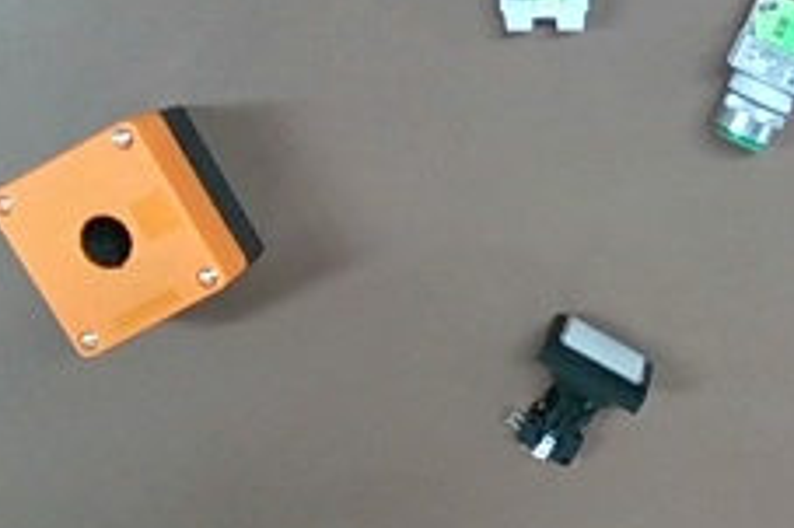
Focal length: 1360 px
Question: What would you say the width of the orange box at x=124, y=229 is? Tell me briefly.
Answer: I'd put it at 88 millimeters.

